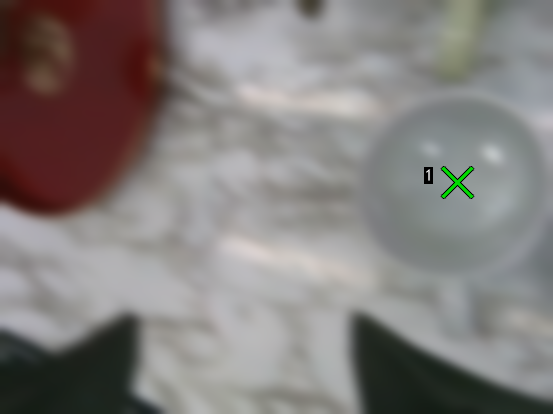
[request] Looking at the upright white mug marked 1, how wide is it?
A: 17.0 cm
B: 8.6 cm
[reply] B
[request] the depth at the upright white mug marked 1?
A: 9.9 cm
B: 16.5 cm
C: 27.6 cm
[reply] C
